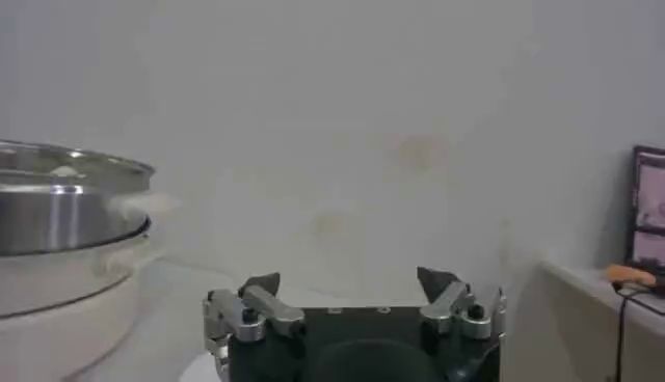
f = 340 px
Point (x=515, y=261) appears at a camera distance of 67.9 centimeters.
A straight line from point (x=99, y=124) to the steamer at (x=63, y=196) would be 46.2 centimeters long.
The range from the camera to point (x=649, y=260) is 65.1 centimeters.
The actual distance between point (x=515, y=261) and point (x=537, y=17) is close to 46.6 centimeters.
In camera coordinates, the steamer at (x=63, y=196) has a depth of 31.7 centimeters.
